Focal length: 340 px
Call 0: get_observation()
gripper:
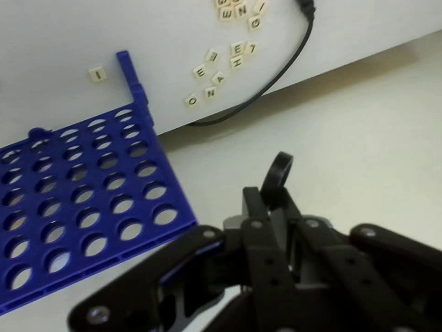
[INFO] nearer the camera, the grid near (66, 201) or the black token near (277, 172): the black token
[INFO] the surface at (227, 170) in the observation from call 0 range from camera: 569 mm
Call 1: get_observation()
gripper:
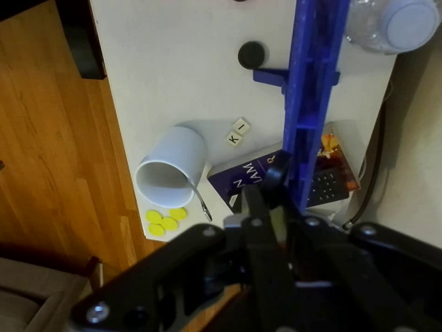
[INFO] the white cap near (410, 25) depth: 182 mm
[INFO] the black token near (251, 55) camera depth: 399 mm
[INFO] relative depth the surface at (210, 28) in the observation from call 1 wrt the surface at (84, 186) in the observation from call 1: -1143 mm
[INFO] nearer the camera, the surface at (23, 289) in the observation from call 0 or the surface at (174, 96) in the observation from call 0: the surface at (23, 289) in the observation from call 0
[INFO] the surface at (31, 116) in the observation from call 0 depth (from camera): 436 mm
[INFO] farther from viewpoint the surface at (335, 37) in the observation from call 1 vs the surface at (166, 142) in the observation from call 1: the surface at (166, 142) in the observation from call 1
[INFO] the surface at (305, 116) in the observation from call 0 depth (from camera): 627 mm
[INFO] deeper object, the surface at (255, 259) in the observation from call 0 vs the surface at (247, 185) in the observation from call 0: the surface at (247, 185) in the observation from call 0
